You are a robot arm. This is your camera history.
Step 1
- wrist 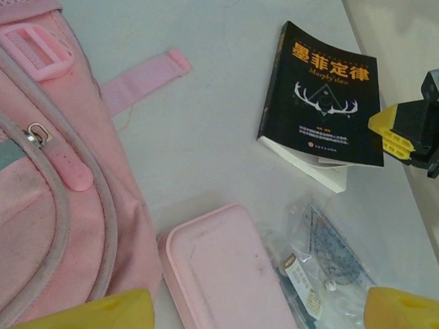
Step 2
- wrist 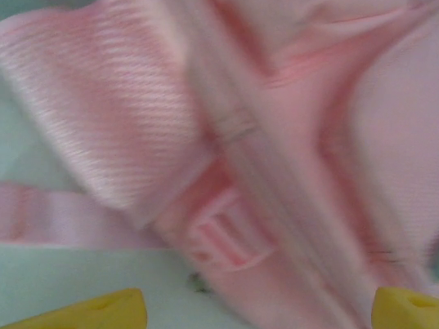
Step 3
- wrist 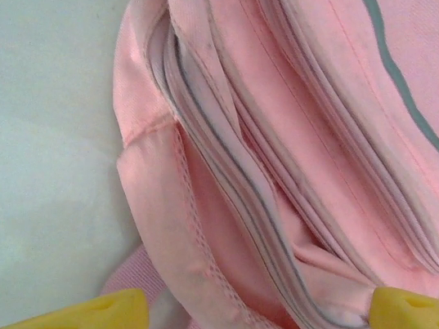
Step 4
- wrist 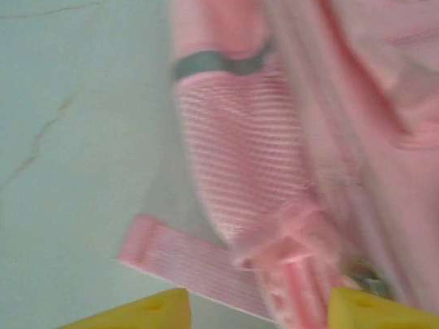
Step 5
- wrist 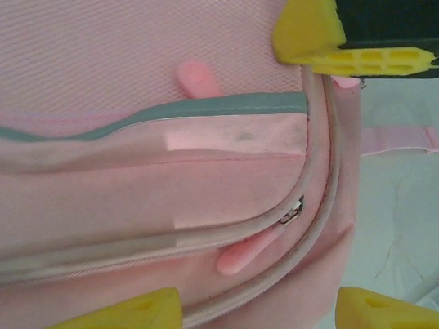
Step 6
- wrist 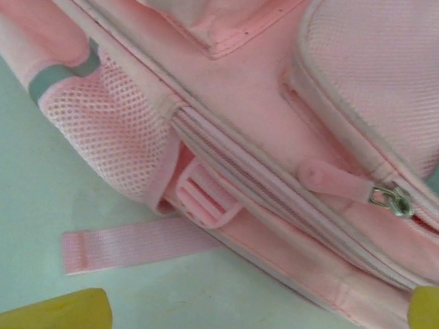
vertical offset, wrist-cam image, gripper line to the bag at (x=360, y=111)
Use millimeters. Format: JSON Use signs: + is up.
{"up_mm": 43}
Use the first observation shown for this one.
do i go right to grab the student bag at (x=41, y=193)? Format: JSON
{"answer": false}
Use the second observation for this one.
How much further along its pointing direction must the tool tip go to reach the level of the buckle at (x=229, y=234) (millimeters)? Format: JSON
{"answer_mm": 42}
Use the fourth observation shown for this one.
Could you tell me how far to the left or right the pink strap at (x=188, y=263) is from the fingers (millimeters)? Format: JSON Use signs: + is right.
{"right_mm": -36}
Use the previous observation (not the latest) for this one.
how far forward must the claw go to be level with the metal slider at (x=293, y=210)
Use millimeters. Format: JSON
{"answer_mm": 52}
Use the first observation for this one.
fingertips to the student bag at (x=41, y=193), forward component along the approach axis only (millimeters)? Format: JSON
{"answer_mm": 82}
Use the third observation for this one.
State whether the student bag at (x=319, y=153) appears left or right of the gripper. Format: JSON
{"answer": "right"}
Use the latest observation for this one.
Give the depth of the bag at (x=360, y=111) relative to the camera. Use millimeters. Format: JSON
{"answer_mm": 130}
